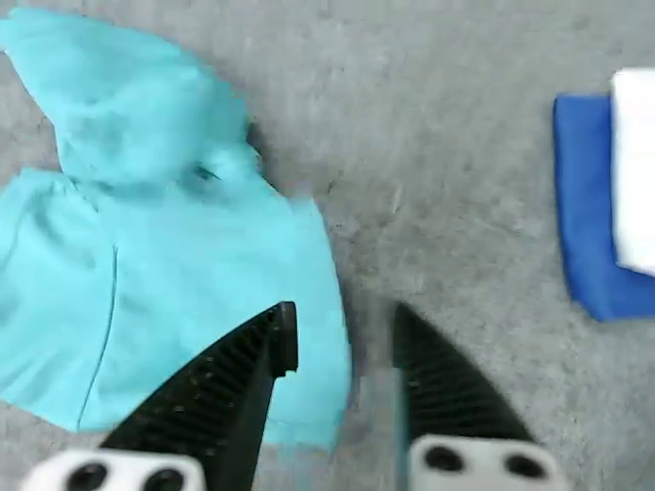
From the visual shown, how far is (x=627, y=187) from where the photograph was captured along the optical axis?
11.39 inches

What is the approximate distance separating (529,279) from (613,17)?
0.696 ft

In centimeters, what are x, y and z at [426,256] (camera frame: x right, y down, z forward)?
(7.4, 1.1, 30.8)

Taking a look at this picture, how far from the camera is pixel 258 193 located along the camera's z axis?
26.4 centimetres

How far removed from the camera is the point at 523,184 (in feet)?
1.06

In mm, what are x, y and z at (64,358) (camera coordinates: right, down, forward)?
(-134, 64, 250)

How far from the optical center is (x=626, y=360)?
1.066ft

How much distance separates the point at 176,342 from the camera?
0.25 meters

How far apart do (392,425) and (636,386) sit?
17.8 cm

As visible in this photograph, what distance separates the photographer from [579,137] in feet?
1.02

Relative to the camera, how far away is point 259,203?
262 millimetres

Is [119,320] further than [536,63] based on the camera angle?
No

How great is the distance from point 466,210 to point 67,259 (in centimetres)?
24.6

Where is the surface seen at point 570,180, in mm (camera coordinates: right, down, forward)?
(167, -39, 305)

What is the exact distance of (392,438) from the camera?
0.961ft

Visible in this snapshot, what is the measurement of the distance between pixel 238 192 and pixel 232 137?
0.105 feet

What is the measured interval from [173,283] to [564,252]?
0.811 ft

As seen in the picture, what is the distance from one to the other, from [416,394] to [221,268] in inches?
7.03

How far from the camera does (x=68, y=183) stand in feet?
0.85

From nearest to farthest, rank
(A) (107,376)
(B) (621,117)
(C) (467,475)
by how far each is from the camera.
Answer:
(C) (467,475) → (A) (107,376) → (B) (621,117)

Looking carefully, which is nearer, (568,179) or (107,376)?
(107,376)

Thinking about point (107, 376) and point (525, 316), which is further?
point (525, 316)

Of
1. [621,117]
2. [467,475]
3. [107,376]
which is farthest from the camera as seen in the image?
[621,117]
